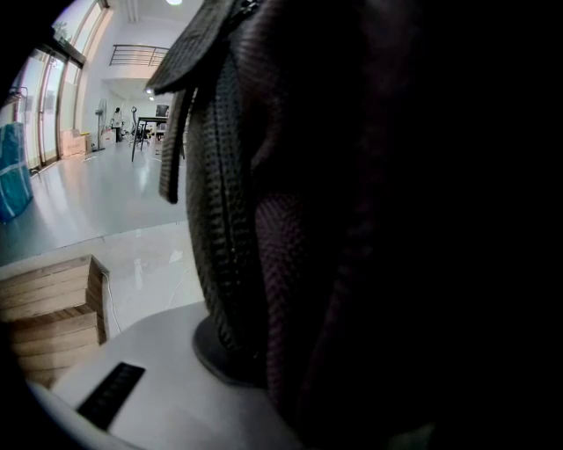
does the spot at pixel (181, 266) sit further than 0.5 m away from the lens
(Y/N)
Y
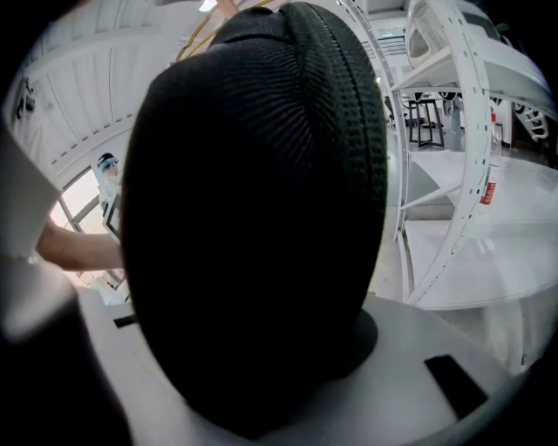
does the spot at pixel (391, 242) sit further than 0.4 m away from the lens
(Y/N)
Y
